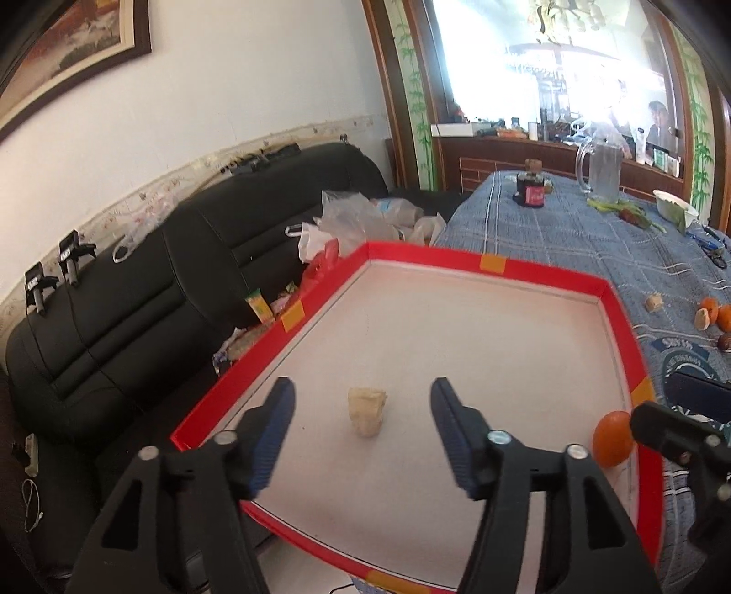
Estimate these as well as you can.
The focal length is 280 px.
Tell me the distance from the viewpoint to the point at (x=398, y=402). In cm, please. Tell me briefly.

Somewhere near 16.2 centimetres.

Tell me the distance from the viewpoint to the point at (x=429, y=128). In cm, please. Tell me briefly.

Somewhere near 115.9 centimetres.

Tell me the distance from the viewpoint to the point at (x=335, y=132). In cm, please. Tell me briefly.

Somewhere near 128.7 centimetres.

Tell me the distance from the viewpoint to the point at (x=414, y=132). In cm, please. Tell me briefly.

Somewhere near 132.5 centimetres.

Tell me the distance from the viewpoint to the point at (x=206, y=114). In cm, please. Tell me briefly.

Somewhere near 80.7 centimetres.

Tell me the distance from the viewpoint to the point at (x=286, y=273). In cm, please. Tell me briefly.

Somewhere near 94.3 centimetres.

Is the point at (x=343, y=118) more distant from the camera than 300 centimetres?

No.

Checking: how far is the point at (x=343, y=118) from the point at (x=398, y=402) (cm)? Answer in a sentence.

I get 159.3 centimetres.

